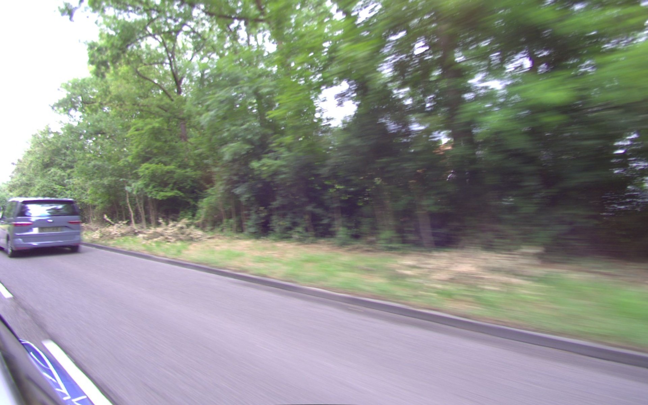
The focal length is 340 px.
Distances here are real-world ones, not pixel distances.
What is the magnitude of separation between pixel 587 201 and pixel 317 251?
19.7ft

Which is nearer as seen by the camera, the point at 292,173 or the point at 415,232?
the point at 415,232

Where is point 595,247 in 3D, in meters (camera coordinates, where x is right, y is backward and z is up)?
(4.85, -5.90, -0.79)

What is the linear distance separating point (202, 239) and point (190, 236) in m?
0.51

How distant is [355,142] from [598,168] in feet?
14.4

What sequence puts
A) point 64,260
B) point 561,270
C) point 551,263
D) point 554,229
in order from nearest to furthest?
point 561,270 → point 551,263 → point 554,229 → point 64,260

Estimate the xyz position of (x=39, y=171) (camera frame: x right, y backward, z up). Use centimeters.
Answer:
(-2519, -3036, 261)

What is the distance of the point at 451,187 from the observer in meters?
7.11

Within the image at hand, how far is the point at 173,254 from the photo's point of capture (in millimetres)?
9526

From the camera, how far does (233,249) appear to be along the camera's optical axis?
10.4m

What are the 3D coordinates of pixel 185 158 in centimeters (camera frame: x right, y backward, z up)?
(-808, -2043, 253)

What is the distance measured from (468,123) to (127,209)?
19.0m

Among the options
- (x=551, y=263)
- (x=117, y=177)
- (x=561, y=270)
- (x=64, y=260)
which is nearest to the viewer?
(x=561, y=270)

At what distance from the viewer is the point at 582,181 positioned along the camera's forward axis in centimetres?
652

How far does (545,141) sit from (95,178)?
2456 cm

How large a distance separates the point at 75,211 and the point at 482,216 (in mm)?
11701

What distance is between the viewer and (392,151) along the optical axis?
8382 millimetres

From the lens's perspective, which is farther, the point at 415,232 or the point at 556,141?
the point at 415,232

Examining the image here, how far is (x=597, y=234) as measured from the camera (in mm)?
6374

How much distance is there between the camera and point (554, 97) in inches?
180

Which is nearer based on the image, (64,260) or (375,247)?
(375,247)

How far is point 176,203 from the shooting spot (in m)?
20.1

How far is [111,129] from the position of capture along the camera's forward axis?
18894 millimetres
